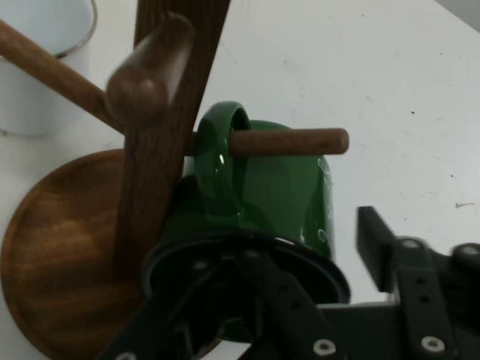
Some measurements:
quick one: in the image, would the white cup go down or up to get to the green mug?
Down.
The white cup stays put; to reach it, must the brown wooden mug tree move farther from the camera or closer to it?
Farther.
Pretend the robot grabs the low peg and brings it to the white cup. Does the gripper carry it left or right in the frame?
Left.
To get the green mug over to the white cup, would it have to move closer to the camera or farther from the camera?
Farther.
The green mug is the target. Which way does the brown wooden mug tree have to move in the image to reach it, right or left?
Right.
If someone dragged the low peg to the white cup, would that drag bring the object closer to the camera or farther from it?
Farther.
